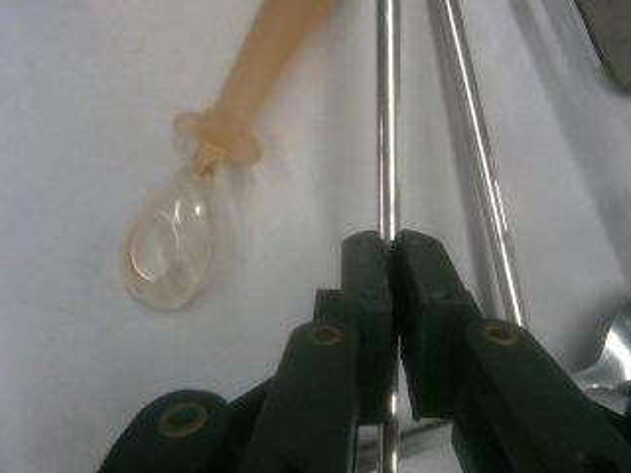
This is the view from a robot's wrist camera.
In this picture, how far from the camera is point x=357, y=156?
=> 5.6 inches
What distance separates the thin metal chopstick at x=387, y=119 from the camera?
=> 5.7 inches
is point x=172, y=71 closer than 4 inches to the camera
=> no
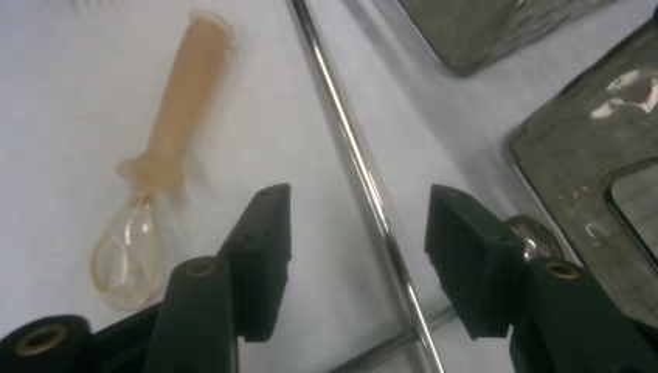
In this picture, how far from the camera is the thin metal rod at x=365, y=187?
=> 5.8 inches
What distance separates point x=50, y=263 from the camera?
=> 5.4 inches
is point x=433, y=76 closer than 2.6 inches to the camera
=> no
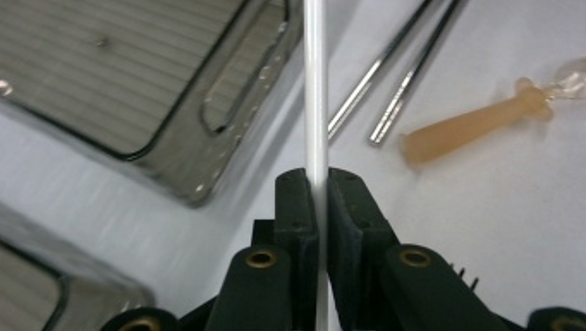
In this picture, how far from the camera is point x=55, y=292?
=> 5.4 inches
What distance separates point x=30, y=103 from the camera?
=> 9.7 inches
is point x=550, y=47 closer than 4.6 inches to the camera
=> no
